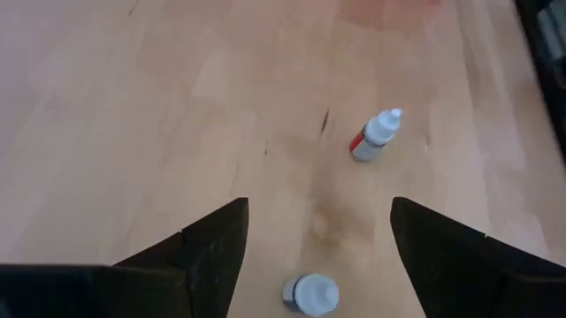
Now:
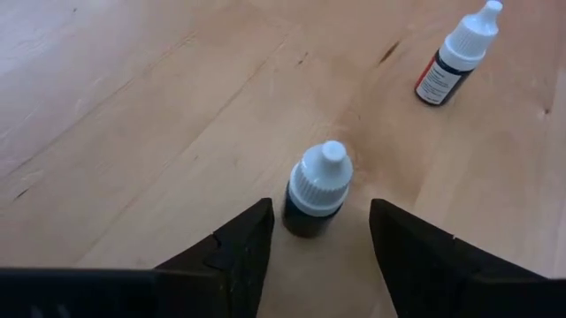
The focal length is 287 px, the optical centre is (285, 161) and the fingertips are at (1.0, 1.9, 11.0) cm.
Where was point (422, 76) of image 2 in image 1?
[354, 143]
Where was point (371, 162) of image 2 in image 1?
[340, 222]
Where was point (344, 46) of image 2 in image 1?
[293, 125]
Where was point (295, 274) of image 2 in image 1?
out of view
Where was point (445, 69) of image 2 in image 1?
[371, 145]
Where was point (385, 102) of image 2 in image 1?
[335, 169]
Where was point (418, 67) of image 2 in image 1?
[349, 130]
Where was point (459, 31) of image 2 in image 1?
[377, 126]
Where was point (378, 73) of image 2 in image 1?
[323, 142]
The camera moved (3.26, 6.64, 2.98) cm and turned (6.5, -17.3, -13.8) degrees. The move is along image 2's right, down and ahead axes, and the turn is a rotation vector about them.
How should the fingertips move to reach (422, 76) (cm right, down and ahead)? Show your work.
Same point in image 1: (354, 143)
Lens distortion: small
Without the rotation = (354, 143) rotated by (-6.5, 17.3, 13.8) degrees = (454, 206)
Disparity in y = 206 - 76 = 130 px
Pixels from centre = 206 - 161 = 45 px
Depth = (focal length * move down - pixels from centre * move ahead) / disparity = (287 * 6.64 - 45 * 2.98) / 130 = (1905.68 - 134.1) / 130 = 1771.58 / 130 = 13.6 cm
Right of the camera = (x - centre x) * depth / focal length = (422 - 285) * 13.6 / 287 = 6.5 cm
Down from the camera = (y - centre y) * depth / focal length = (76 - 161) * 13.6 / 287 = -4.0 cm
Offset = (right, down, depth) - fingertips = (6.5, -4.0, 13.6) - (1.0, 1.9, 11.0) = (5.5, -5.9, 2.6) cm
Would the fingertips close on that exact spot? no
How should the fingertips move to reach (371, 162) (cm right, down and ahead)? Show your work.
Same point in image 1: (340, 222)
Lens distortion: small
Without the rotation = (340, 222) rotated by (-6.5, 17.3, 13.8) degrees = (418, 290)
Disparity in y = 290 - 162 = 128 px
Pixels from centre = 290 - 161 = 129 px
Depth = (focal length * move down - pixels from centre * move ahead) / disparity = (287 * 6.64 - 129 * 2.98) / 128 = (1905.68 - 384.42) / 128 = 1521.26 / 128 = 11.9 cm
Right of the camera = (x - centre x) * depth / focal length = (371 - 285) * 11.9 / 287 = 3.6 cm
Down from the camera = (y - centre y) * depth / focal length = (162 - 161) * 11.9 / 287 = 0.0 cm
Offset = (right, down, depth) - fingertips = (3.6, 0.0, 11.9) - (1.0, 1.9, 11.0) = (2.6, -1.9, 0.9) cm
Would the fingertips close on that exact spot? no
